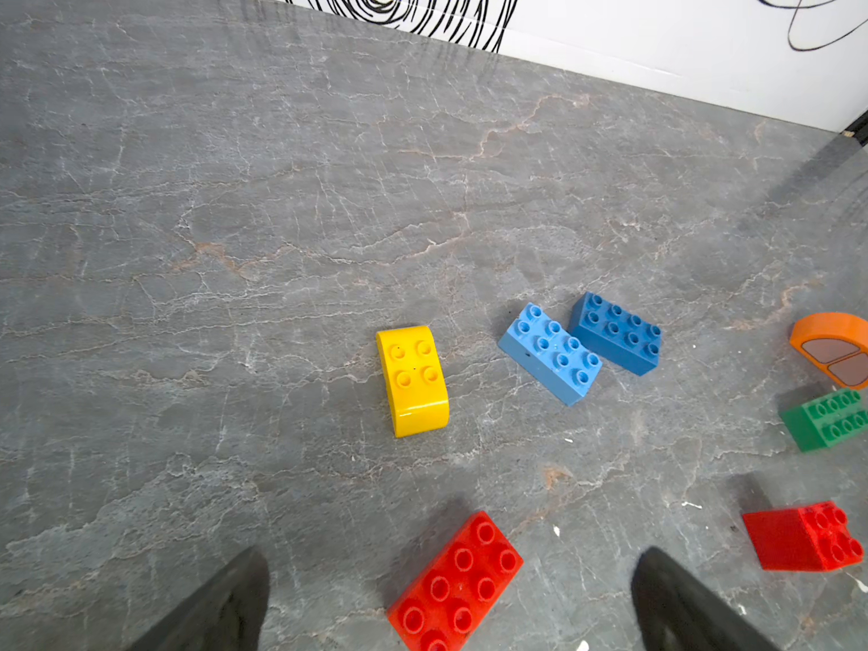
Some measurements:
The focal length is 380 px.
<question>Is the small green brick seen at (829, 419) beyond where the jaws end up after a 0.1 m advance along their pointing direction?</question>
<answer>Yes.</answer>
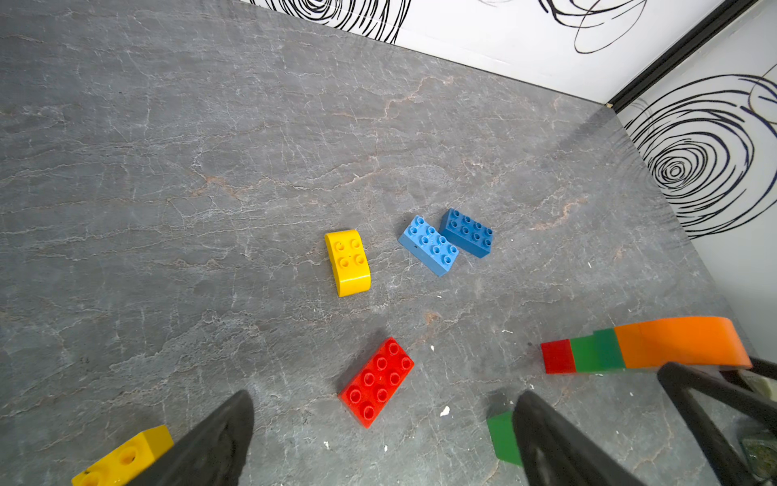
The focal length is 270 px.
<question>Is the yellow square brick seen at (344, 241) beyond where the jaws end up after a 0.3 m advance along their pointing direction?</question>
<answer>No.</answer>
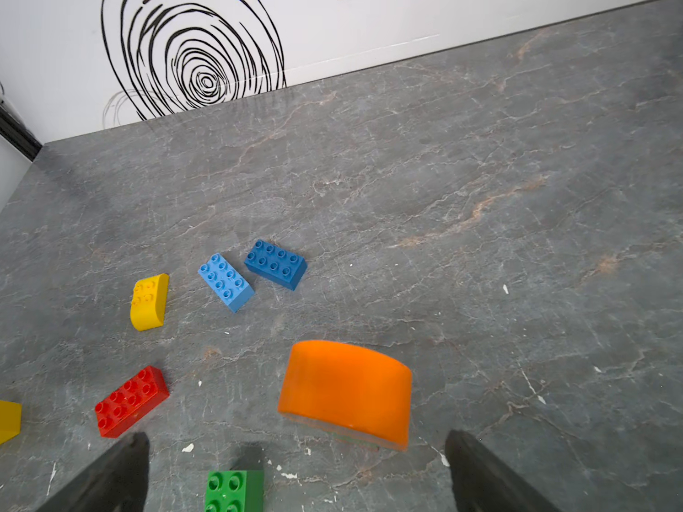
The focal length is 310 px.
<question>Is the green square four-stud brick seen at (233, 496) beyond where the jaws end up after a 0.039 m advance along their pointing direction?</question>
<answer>Yes.</answer>
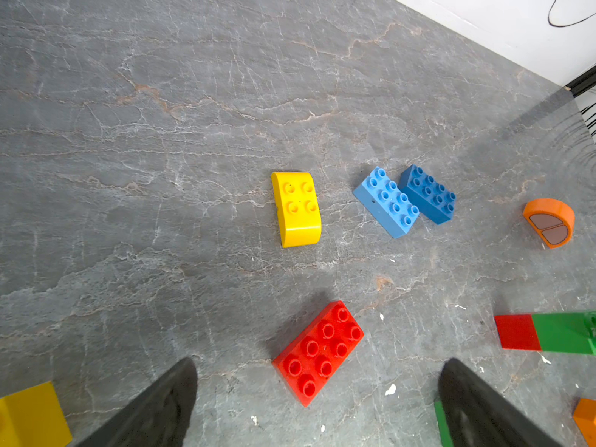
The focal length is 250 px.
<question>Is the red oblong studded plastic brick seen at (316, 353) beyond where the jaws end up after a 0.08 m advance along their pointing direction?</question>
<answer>No.</answer>
